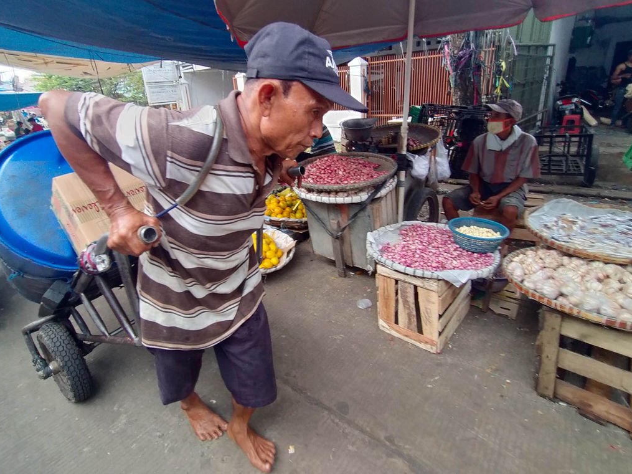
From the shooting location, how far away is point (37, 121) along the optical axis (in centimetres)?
1241

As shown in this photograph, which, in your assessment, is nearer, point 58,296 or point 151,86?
point 58,296

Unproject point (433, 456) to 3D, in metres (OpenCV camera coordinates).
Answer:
(0.66, 1.24, 1.94)

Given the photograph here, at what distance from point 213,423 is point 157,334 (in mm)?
946

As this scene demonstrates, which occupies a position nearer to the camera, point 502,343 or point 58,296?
point 58,296

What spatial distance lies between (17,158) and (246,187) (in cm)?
199

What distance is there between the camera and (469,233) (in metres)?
2.90

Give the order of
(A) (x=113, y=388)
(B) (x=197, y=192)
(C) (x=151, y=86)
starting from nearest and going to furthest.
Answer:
(B) (x=197, y=192), (A) (x=113, y=388), (C) (x=151, y=86)

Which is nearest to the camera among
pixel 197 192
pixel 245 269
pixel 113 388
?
pixel 197 192

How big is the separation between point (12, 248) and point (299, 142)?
6.67 ft

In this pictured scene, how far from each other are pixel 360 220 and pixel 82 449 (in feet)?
9.04

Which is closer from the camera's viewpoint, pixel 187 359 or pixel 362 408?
pixel 187 359

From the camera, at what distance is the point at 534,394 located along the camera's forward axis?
2265 millimetres

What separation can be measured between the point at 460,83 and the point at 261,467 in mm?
8010

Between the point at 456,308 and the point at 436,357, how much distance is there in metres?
0.45

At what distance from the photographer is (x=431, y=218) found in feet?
14.9

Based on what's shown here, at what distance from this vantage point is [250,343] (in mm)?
1802

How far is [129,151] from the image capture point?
3.80 ft

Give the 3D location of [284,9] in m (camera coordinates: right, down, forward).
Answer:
(-0.32, -2.34, 3.56)

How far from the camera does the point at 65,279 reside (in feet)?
7.81

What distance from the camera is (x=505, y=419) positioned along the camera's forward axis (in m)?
2.11

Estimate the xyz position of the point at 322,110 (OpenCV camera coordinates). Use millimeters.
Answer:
(26, -468, 1280)

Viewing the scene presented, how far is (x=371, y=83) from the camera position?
11149 millimetres
